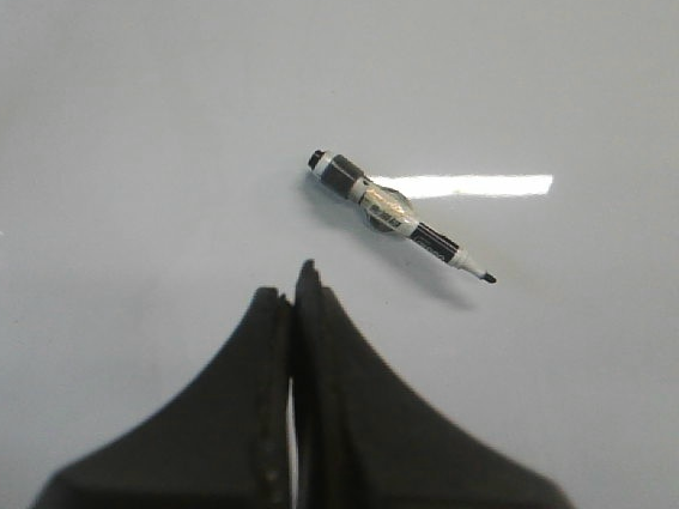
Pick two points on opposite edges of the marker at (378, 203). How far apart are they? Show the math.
True span ~ 13.8 cm
Edge pixels: (310, 159), (495, 280)
Span in the image = sqrt((495 - 310)**2 + (280 - 159)**2) = 221 px
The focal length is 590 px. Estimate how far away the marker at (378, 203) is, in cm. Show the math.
Depth = focal length * true span / span in the image = 590 * 13.8 / 221 = 36.8 cm
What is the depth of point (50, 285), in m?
0.401
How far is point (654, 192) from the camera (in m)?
0.391
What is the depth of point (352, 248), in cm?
39.6
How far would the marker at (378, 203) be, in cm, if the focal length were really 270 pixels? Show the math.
Depth = focal length * true span / span in the image = 270 * 13.8 / 221 = 16.9 cm
